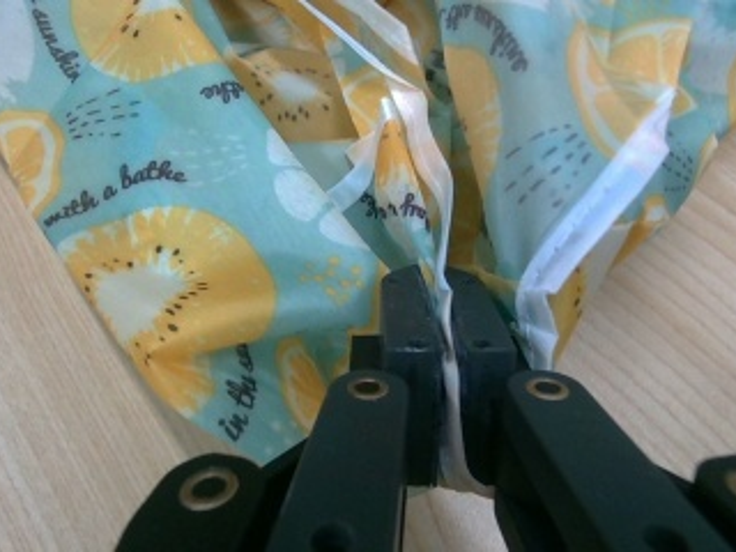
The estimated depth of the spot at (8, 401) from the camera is 12.5 centimeters.
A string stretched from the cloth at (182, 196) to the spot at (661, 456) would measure 12.8 centimeters.
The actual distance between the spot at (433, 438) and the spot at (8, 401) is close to 11.0 centimeters.
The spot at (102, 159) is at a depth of 12.2 centimeters.
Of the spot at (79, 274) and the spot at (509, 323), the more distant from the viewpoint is the spot at (79, 274).
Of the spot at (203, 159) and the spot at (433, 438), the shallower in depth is the spot at (433, 438).
